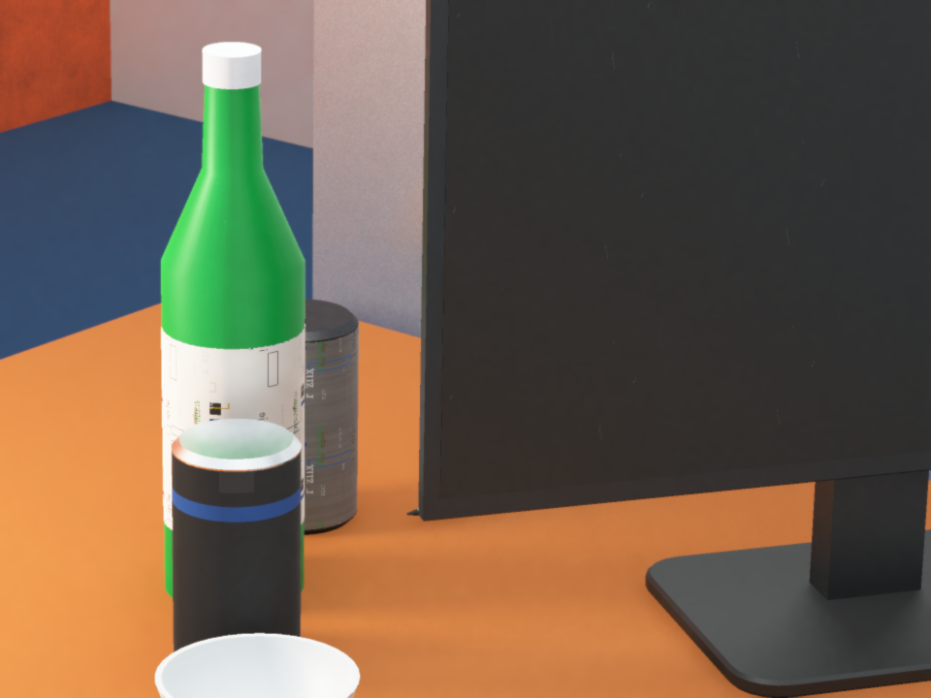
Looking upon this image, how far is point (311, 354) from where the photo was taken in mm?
1866

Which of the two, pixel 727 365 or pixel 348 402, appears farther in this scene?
pixel 348 402

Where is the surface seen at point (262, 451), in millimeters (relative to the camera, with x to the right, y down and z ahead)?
(-102, 52, 1692)

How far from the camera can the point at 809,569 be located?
184.7 cm

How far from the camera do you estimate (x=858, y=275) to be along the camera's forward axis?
1737mm

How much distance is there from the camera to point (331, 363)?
1.873 m

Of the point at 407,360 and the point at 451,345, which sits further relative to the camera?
the point at 407,360

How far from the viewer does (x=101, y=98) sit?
5.482 meters

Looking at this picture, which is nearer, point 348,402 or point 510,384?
point 510,384

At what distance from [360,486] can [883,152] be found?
1.378 ft

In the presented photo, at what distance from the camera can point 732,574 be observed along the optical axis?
183.9cm

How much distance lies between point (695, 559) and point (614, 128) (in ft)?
0.981

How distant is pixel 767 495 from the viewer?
1975 mm

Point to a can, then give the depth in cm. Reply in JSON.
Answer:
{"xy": [236, 530], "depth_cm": 168.9}

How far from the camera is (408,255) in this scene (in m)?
2.368

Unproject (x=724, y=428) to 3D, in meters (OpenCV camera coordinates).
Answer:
(0.135, 0.041, 1.743)

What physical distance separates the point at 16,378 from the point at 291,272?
0.434m

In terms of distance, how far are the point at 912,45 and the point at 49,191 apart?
3418 millimetres
